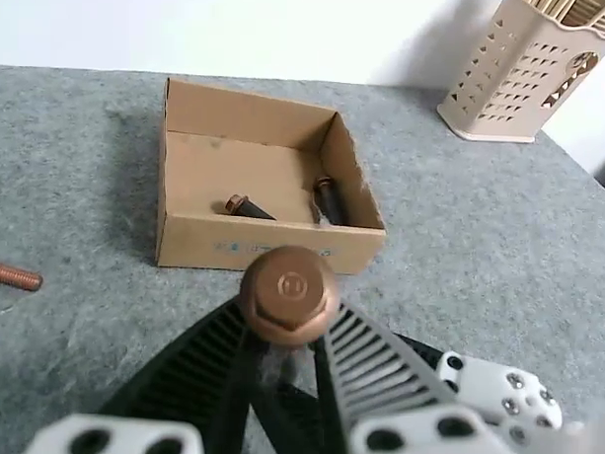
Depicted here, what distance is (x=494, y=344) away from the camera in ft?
1.134

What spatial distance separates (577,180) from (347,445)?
61.9cm

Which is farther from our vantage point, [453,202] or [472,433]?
[453,202]

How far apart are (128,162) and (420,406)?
0.325m

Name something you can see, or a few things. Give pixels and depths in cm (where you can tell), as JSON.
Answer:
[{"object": "beige perforated holder", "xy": [521, 66], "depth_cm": 49.7}, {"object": "box", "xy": [185, 234], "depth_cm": 27.7}, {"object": "copper bolt", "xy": [289, 289]}]

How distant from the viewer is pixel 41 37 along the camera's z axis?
0.381m

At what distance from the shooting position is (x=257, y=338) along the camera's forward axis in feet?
0.339

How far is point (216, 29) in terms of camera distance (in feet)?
1.457

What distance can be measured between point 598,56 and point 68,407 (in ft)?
2.048

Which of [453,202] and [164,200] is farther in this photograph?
[453,202]

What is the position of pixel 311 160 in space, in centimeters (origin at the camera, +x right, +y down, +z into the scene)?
(0.9, -6.5, 43.0)

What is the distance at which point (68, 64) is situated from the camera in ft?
1.339

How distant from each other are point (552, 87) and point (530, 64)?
64 mm

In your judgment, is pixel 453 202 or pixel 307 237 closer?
pixel 307 237

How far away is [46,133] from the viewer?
0.347 m

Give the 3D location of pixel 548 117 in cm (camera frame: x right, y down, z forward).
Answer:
(32.2, -14.3, 58.5)

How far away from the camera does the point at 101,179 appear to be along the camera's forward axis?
1.095ft

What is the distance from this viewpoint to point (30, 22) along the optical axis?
36.8 centimetres
